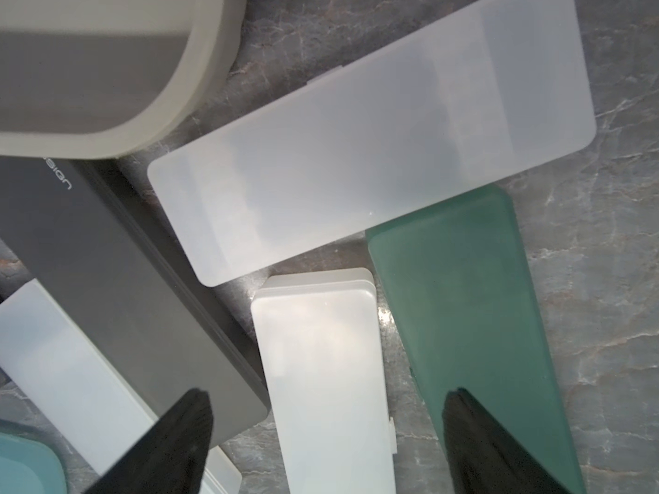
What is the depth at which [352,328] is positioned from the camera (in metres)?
0.168

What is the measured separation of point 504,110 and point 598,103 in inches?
2.33

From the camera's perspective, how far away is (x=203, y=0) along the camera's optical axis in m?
0.090

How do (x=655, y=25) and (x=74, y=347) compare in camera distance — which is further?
(x=74, y=347)

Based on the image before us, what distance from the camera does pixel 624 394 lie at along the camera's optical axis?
0.637 feet

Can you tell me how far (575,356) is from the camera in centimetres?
19.0

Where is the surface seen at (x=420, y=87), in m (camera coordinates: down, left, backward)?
(-0.063, -0.038, -0.129)

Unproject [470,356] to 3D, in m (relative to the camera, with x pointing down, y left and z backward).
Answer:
(0.052, -0.072, -0.165)

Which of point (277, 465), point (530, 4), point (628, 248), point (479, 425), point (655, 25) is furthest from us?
point (277, 465)

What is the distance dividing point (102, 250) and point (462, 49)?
0.194 meters

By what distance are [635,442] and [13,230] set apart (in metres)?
0.383

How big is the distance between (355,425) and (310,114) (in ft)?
0.523

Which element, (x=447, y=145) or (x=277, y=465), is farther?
(x=277, y=465)

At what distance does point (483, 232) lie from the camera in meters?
0.145

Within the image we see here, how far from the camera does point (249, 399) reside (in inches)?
7.28

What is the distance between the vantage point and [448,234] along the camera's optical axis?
0.147 meters

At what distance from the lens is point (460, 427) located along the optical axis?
0.087 metres

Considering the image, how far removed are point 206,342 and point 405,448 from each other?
0.493 ft

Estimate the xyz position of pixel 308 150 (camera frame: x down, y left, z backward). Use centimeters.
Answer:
(-4.1, 1.0, -14.0)

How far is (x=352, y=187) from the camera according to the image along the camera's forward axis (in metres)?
0.144

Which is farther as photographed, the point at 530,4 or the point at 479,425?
the point at 530,4

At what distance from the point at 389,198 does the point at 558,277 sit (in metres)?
0.110

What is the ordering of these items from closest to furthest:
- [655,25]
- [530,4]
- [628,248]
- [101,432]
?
[530,4]
[655,25]
[628,248]
[101,432]
